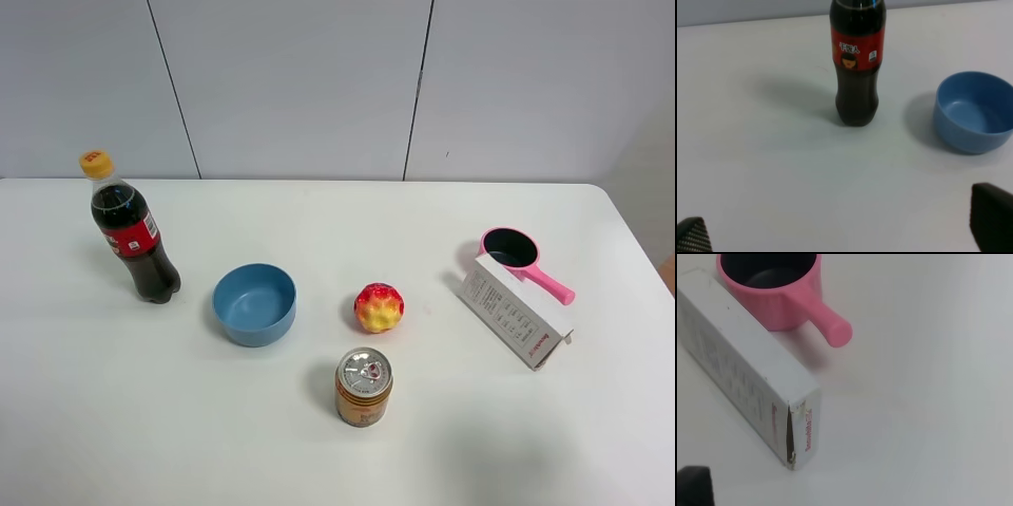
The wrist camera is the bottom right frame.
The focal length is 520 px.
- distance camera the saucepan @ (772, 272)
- 50.6 cm
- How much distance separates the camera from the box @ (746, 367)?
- 35.0 cm
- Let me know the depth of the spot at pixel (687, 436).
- 40.8 cm
